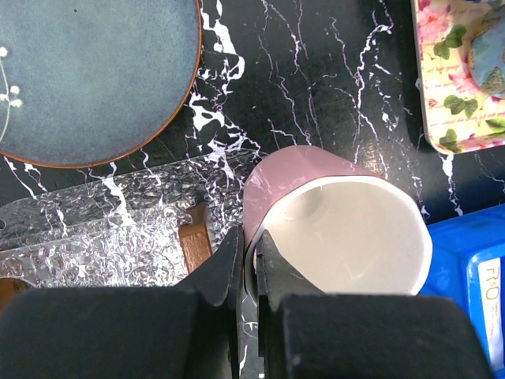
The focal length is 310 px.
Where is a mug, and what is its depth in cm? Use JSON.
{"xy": [344, 227], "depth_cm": 18.7}
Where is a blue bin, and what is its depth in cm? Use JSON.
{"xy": [469, 240], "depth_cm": 25.9}
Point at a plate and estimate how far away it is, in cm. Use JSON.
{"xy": [99, 74], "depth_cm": 25.1}
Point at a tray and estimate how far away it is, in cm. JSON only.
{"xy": [463, 118], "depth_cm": 30.2}
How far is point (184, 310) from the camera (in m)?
0.03
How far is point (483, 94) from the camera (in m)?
0.30
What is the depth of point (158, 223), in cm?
27.7
